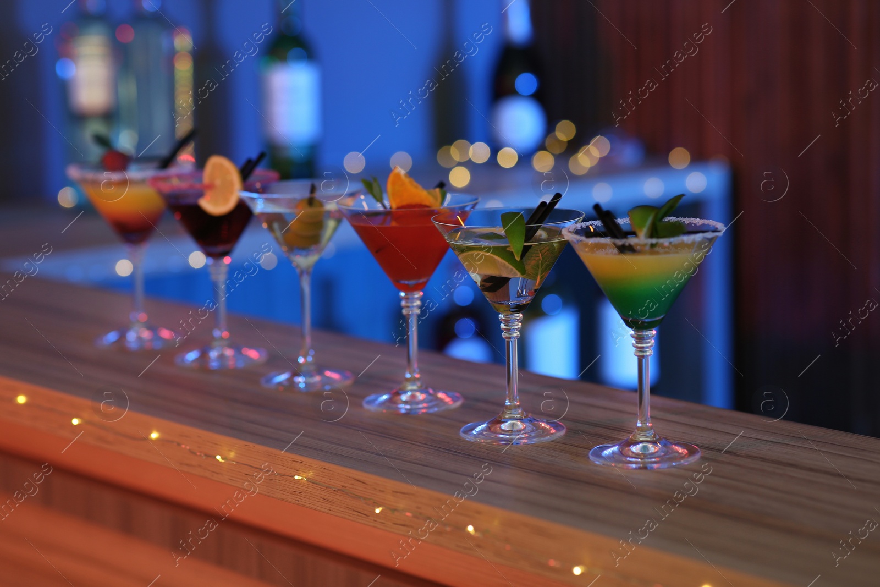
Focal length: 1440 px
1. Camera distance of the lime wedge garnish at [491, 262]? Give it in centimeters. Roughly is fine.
Around 103 centimeters.
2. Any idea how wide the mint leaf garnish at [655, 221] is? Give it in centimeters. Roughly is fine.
Around 2 centimeters.
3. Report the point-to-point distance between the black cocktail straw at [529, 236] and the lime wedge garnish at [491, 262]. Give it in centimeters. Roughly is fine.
Around 4 centimeters.
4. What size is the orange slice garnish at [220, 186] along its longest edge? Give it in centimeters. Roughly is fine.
Around 5 centimeters.
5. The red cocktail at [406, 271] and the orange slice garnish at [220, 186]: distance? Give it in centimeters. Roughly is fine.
Around 22 centimeters.
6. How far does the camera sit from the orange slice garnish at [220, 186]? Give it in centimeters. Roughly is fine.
Around 128 centimeters.
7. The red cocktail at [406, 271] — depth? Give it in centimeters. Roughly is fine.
Around 115 centimeters.
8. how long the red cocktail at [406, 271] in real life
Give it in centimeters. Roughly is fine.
Around 19 centimeters.
